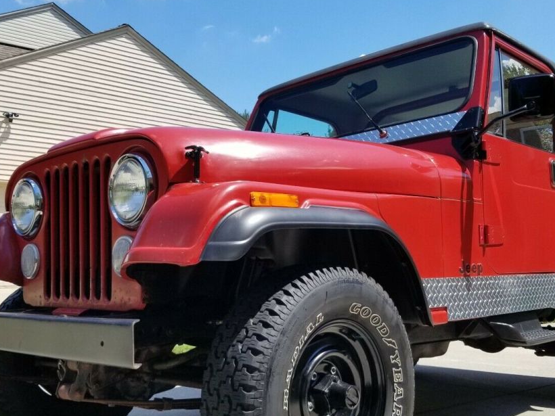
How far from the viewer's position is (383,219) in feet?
8.91

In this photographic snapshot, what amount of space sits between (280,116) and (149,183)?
213 centimetres

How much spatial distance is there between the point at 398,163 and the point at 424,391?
8.51ft

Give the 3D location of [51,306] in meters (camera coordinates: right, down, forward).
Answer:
(-0.94, 0.41, 2.75)

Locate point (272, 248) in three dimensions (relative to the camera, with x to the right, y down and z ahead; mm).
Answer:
(-19, 154, 2480)

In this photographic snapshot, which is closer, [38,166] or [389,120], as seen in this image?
[38,166]

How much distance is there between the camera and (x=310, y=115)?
415 cm

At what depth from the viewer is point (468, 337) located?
351cm

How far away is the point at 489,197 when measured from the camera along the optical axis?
3363mm

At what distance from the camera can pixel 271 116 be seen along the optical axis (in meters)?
4.40

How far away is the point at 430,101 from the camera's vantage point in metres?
3.59

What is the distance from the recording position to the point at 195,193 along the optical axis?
2179 millimetres

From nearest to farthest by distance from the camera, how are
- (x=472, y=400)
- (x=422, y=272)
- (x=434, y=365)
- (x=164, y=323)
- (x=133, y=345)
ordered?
(x=133, y=345) < (x=164, y=323) < (x=422, y=272) < (x=472, y=400) < (x=434, y=365)

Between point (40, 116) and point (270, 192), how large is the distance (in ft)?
40.0

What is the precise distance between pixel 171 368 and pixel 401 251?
1.05 m

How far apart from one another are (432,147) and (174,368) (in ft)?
5.64

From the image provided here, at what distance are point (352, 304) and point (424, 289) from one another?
56 cm

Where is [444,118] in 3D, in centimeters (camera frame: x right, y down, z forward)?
(88, -47, 346)

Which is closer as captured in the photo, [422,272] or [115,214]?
[115,214]

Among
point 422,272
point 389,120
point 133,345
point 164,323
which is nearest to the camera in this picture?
point 133,345

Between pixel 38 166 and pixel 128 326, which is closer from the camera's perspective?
pixel 128 326

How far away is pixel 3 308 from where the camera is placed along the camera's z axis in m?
3.08

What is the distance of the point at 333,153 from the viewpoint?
8.86ft
